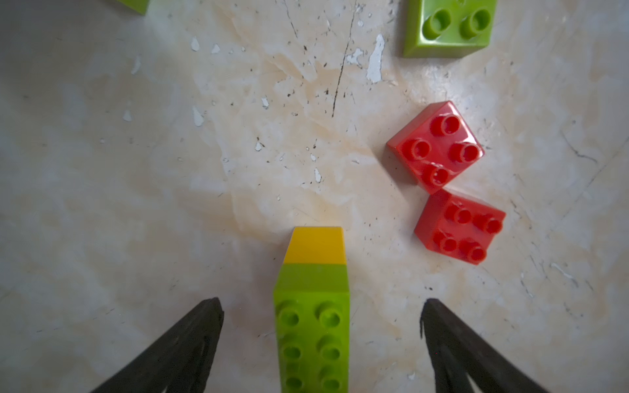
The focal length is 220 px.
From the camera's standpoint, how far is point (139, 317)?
169mm

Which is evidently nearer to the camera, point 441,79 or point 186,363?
point 186,363

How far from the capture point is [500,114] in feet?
0.396

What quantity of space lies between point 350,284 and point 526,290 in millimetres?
117

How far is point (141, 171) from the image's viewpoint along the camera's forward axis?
13.9 centimetres

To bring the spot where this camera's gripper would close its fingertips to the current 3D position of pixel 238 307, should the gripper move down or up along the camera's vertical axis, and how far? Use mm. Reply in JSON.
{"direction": "down", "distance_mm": 32}

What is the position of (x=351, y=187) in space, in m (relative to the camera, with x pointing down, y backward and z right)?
(0.000, -0.135, 0.021)

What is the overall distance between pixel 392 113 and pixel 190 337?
13.2cm

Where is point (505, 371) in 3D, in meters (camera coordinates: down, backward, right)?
(0.047, -0.060, 0.051)

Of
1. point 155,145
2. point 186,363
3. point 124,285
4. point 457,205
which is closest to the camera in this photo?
point 186,363

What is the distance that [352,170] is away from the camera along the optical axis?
0.132m

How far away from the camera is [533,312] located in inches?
5.95

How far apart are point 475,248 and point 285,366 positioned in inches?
4.23

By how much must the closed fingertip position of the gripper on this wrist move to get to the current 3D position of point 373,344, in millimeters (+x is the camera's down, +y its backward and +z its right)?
(60, -69, 42)

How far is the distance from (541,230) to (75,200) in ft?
0.991

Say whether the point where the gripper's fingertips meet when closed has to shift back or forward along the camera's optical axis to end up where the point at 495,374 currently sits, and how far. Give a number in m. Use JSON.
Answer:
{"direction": "back", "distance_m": 0.036}

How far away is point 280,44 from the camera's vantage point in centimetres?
11.7

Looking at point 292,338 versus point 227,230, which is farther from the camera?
point 227,230

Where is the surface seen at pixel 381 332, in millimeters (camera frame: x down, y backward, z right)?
(99, -161, 48)

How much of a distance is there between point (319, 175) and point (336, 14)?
80 mm

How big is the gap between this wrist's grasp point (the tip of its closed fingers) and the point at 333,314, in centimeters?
1.0

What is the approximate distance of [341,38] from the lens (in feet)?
0.378

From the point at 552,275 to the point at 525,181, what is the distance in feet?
0.219

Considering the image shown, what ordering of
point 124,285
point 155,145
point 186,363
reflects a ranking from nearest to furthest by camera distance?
point 186,363, point 155,145, point 124,285

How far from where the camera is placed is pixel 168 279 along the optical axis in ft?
0.522

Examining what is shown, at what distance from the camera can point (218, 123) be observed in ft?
0.425

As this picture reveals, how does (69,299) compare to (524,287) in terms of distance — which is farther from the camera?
(69,299)
